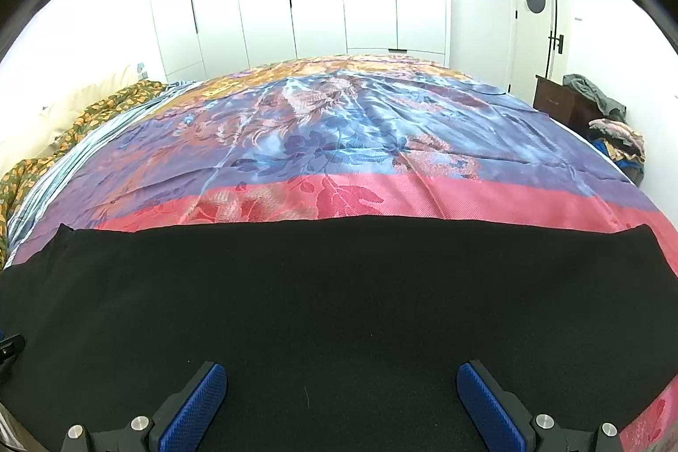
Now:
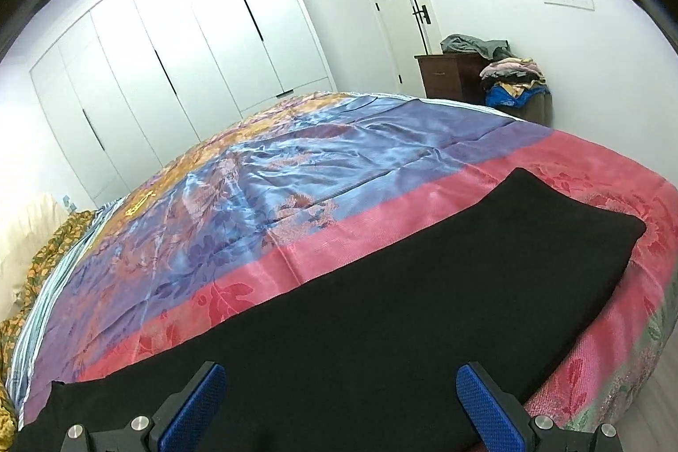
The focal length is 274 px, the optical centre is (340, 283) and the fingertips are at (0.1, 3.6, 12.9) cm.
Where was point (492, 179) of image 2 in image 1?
[615, 220]
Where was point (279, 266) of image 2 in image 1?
[418, 191]
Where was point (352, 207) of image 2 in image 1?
[496, 174]
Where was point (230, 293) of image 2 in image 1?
[350, 193]
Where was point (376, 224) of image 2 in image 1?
[522, 202]
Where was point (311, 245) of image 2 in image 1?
[454, 186]
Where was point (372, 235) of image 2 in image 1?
[519, 209]
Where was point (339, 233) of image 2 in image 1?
[486, 191]
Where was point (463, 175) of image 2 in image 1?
[594, 203]
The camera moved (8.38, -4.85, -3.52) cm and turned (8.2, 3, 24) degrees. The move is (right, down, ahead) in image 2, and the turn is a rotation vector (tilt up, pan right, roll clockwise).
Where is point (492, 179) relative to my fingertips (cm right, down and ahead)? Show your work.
In image 1: (615, 220)
Lens distortion: too large to triangulate
Depth ≈ 24.7 cm
Right of the camera ≈ 16.5 cm
Down from the camera ≈ -11.3 cm
Offset = (right, down, depth) - fingertips = (16.5, -11.3, 24.7) - (0.1, 3.6, 12.9) = (16.4, -14.9, 11.8) cm
If I closed now, would that point be between the fingertips? no
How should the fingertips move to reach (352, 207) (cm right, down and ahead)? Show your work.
In image 1: (496, 174)
Lens distortion: too large to triangulate
Depth ≈ 29.4 cm
Right of the camera ≈ 1.3 cm
Down from the camera ≈ -8.4 cm
Offset = (right, down, depth) - fingertips = (1.3, -8.4, 29.4) - (0.1, 3.6, 12.9) = (1.2, -12.0, 16.5) cm
If I closed now, would that point be between the fingertips? no
